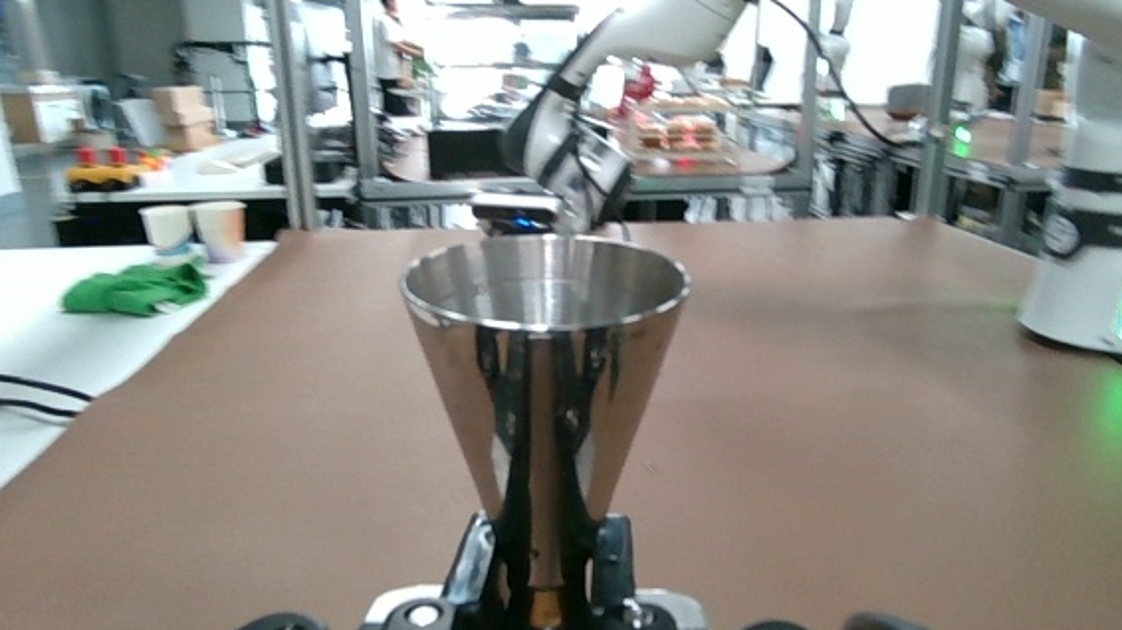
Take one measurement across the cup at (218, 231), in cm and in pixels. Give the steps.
True size ~ 9.6 cm
Endpoints: (218, 201), (218, 262)
Apparent size = 262 - 201 = 61 px
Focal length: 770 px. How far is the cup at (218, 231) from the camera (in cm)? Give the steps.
Depth = focal length * true size / apparent size = 770 * 9.6 / 61 = 121.2 cm
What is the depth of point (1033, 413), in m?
0.669
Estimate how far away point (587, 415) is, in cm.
11.7
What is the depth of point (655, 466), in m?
0.583
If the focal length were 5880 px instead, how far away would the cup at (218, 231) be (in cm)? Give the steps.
Depth = focal length * true size / apparent size = 5880 * 9.6 / 61 = 925.4 cm
